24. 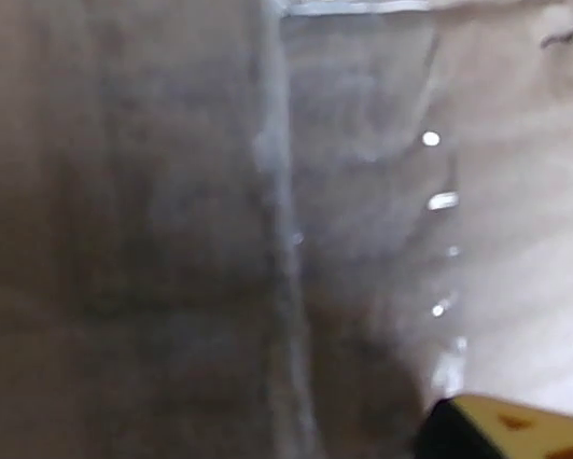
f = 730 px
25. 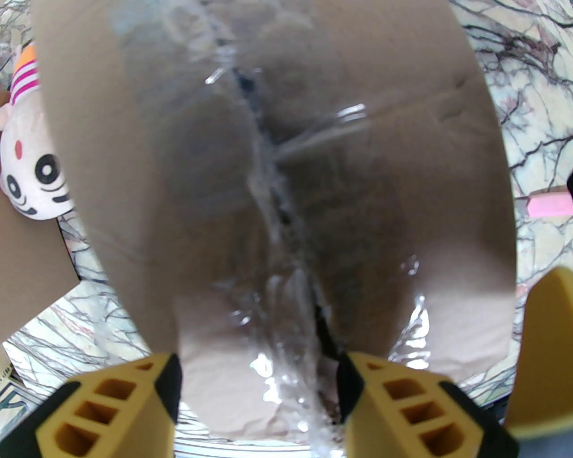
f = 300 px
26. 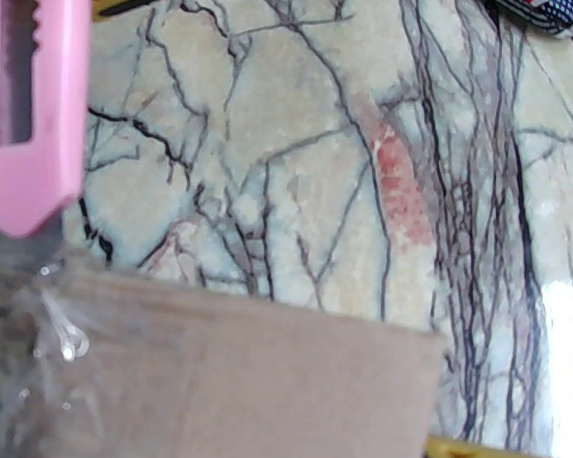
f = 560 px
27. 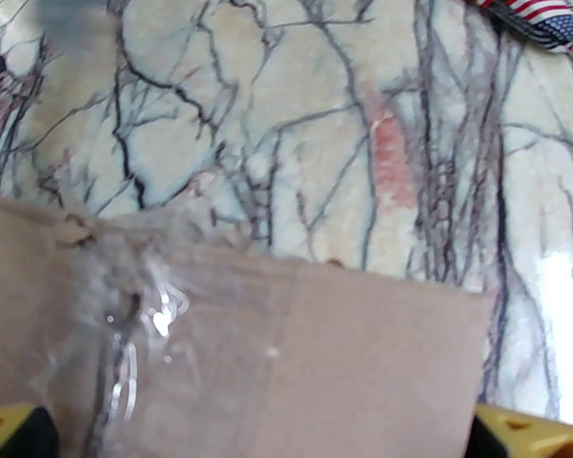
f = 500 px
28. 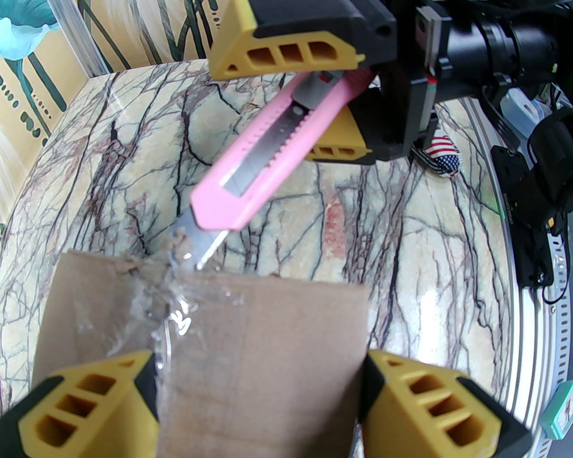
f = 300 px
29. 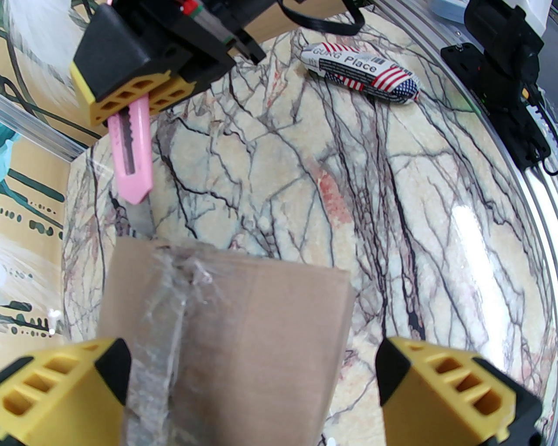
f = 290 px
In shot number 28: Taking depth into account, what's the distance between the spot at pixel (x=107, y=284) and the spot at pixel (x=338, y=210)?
roughly 23.7 cm
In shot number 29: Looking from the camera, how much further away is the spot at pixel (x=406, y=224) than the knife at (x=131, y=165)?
The spot at pixel (x=406, y=224) is 10.2 cm farther back.
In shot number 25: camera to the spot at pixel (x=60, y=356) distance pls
Depth: 32.0 cm.
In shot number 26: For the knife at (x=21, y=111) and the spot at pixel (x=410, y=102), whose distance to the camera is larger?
Probably the spot at pixel (x=410, y=102).
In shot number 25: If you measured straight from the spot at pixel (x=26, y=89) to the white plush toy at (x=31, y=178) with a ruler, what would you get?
Roughly 8.1 cm in a straight line.
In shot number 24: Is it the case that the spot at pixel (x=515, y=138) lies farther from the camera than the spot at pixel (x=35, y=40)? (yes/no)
Yes
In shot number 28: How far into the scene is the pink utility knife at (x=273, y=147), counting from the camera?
11.5 cm from the camera.
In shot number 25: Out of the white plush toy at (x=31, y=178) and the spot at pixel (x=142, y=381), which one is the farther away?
The white plush toy at (x=31, y=178) is deeper.
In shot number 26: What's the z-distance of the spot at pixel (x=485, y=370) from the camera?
I'd estimate 23.7 cm.
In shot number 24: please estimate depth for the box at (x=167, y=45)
That's 8.2 cm.
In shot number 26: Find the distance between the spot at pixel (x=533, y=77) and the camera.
It's about 28.4 cm away.
